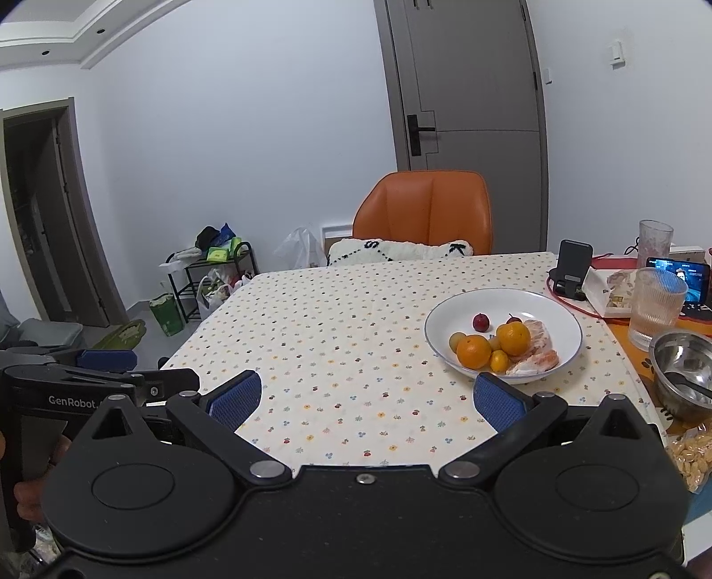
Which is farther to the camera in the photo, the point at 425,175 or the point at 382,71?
the point at 382,71

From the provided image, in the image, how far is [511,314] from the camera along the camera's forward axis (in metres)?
0.451

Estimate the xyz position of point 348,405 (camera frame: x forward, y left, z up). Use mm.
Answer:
(361, 21, -125)

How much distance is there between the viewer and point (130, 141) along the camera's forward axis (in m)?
1.816

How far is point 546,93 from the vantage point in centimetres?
138.3

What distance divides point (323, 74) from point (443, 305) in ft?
5.606

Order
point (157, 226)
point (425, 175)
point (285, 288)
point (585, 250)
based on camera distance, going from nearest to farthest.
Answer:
point (585, 250), point (285, 288), point (425, 175), point (157, 226)

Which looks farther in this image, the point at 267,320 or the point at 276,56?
the point at 276,56

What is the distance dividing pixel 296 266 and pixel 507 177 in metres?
1.310

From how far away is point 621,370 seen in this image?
0.311 m

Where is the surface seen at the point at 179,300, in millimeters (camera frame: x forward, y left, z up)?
(2114, 1337, -45)

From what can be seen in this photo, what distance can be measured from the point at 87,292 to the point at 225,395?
3193mm

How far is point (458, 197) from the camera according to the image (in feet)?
3.031

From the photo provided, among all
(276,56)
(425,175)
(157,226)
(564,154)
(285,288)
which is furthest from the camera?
(157,226)

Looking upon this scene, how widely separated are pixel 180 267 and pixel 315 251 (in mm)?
974

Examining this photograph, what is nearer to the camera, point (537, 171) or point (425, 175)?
point (425, 175)

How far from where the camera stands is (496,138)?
1602 mm

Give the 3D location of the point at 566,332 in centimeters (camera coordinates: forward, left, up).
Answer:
(37.2, -25.8, -4.9)

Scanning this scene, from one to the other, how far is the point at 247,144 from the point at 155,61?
106.9cm

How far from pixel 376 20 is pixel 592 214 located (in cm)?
151.2

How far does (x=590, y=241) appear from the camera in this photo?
123.2 centimetres

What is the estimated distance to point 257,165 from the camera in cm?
184.7

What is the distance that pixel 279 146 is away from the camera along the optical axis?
1.784 metres
